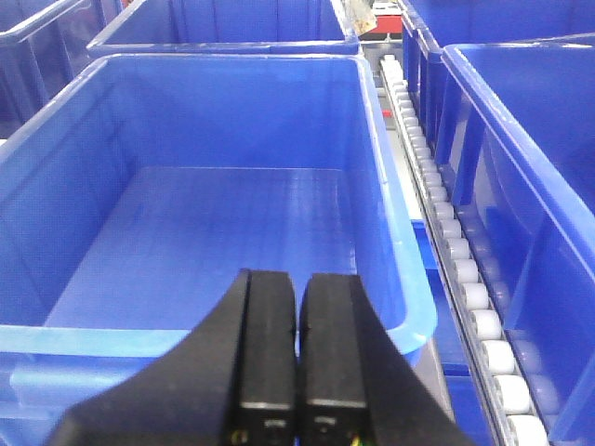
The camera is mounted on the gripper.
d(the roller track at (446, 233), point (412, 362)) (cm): 35
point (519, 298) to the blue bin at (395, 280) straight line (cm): 19
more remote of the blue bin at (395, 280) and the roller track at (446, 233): roller track
